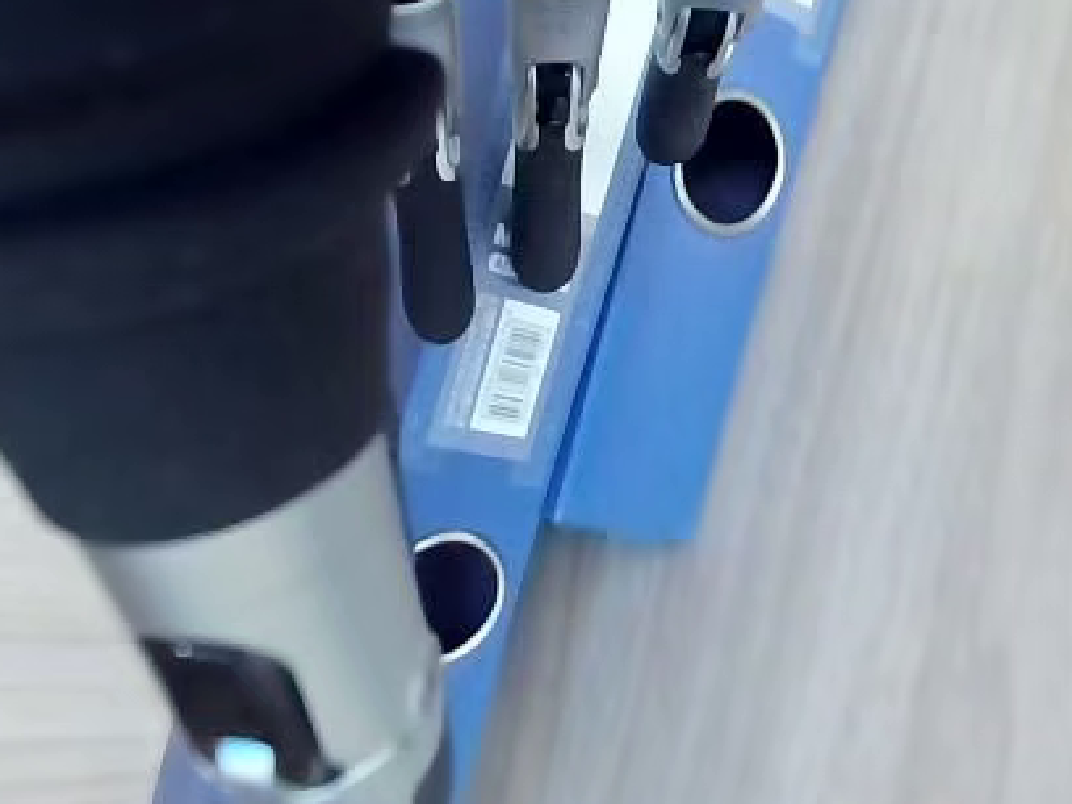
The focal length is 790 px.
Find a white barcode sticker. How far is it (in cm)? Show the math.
Position in the image: (508, 371)
Edges: (496, 434), (533, 305)
Span in the image = sqrt((533 - 496)^2 + (434 - 305)^2) = 134 px
Real span: about 2.8 cm
Depth = focal length * real span / span in the image = 790 * 2.8 / 134 = 16.5 cm
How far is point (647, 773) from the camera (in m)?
0.187
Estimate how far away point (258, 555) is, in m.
0.060
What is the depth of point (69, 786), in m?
0.310
